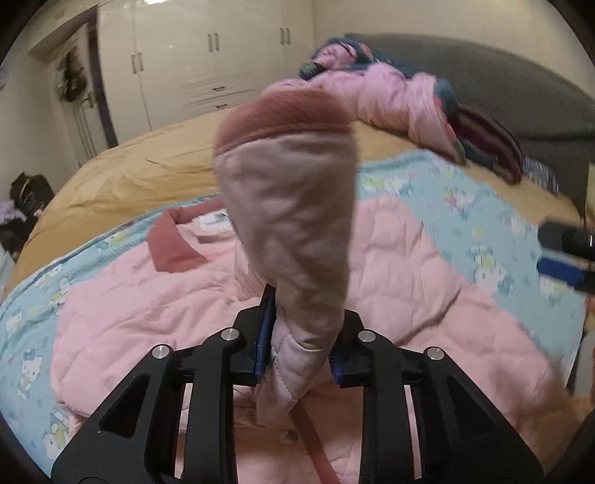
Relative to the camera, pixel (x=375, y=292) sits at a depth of 0.212m.
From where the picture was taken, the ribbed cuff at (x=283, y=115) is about 0.049m away.
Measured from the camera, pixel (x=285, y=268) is 0.062m away.
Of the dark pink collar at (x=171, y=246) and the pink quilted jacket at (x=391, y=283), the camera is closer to the pink quilted jacket.
